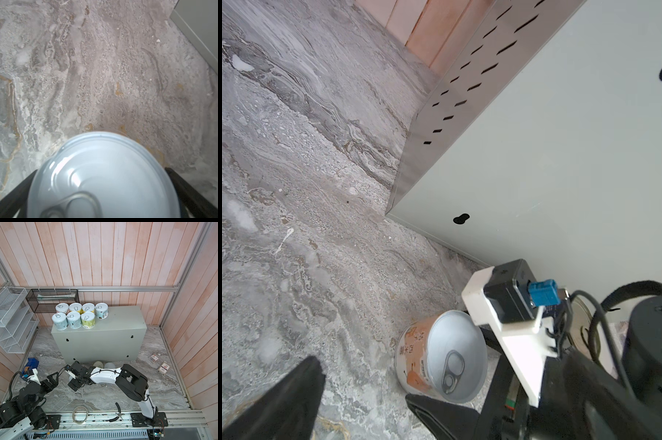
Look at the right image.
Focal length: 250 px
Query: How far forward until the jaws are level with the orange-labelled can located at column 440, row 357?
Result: Approximately 9.0 centimeters.
